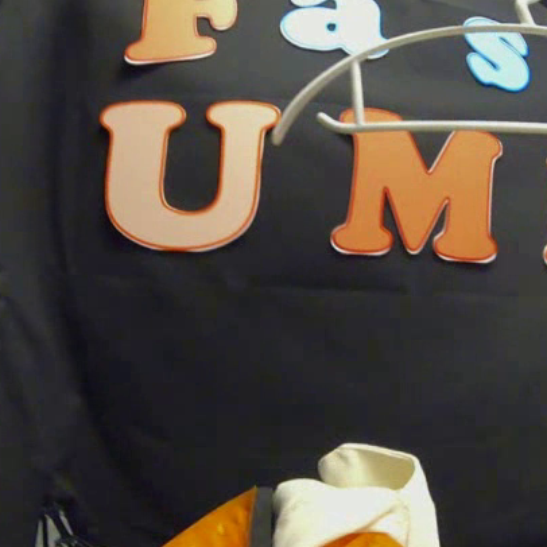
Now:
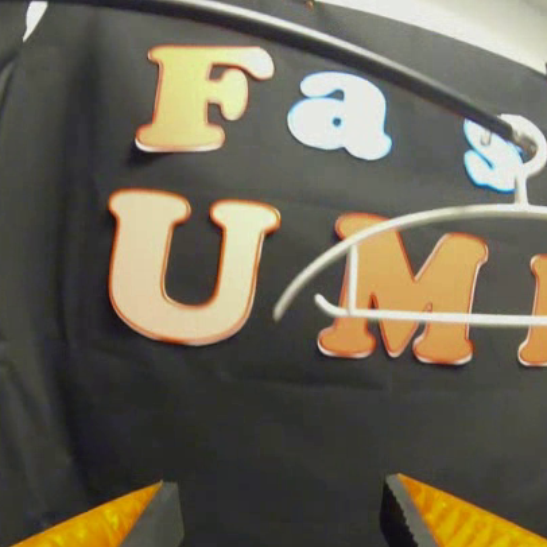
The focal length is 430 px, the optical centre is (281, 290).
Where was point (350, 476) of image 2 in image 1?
[378, 391]
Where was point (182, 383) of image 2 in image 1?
[190, 297]
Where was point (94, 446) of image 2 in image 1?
[105, 384]
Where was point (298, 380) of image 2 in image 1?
[313, 285]
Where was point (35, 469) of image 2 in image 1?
[43, 414]
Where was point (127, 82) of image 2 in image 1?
[112, 8]
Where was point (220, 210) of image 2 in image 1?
[216, 112]
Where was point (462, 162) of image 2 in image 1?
[466, 63]
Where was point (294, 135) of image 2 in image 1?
[288, 40]
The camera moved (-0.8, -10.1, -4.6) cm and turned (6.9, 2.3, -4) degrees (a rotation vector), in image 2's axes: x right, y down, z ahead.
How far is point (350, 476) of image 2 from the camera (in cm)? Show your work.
In image 1: (378, 391)
Lens distortion: too large to triangulate
Depth ≈ 74.2 cm
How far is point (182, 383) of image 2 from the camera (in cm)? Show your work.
In image 1: (190, 297)
Lens distortion: too large to triangulate
Depth ≈ 73.3 cm
